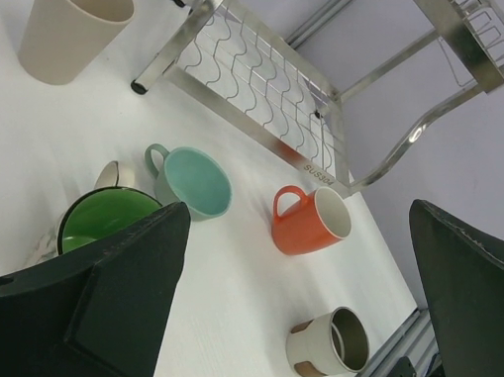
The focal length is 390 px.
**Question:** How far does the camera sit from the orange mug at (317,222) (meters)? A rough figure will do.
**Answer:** The depth is 0.53 m.

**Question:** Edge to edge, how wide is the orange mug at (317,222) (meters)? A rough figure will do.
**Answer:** Around 0.12 m across.

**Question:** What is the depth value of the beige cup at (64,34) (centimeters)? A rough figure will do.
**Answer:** The depth is 38 cm.

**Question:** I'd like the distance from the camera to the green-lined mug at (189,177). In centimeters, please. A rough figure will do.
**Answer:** 50 cm.

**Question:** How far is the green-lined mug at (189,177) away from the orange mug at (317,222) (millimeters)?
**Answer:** It's about 179 mm.

